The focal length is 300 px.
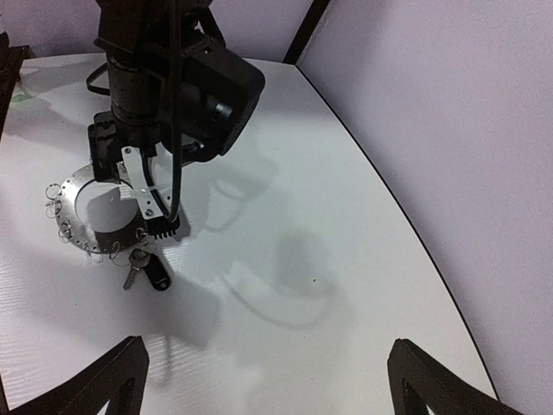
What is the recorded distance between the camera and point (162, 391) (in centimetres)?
24.9

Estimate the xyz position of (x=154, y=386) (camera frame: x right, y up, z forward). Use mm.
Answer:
(-117, -181, 249)

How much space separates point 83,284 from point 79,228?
72 millimetres

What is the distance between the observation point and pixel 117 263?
0.308 m

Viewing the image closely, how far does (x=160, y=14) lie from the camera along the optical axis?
146mm

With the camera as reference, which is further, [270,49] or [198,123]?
[270,49]

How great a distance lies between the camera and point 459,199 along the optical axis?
19.63 inches

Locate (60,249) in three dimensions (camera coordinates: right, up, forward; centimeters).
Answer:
(-24.5, -4.9, 28.5)

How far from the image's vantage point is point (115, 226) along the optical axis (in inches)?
13.09

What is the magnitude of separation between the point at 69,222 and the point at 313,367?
34.9 centimetres

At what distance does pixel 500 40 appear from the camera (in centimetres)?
35.3

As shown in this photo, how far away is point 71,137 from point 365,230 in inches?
20.13

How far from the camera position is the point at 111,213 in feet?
1.113

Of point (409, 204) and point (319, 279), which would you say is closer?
point (319, 279)

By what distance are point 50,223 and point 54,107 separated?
0.762 feet

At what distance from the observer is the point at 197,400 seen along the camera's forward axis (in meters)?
0.256

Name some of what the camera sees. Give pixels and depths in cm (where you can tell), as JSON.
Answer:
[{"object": "keys", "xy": [149, 270], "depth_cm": 31.6}, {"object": "keyring", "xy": [67, 203]}]

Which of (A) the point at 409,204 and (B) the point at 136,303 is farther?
(A) the point at 409,204
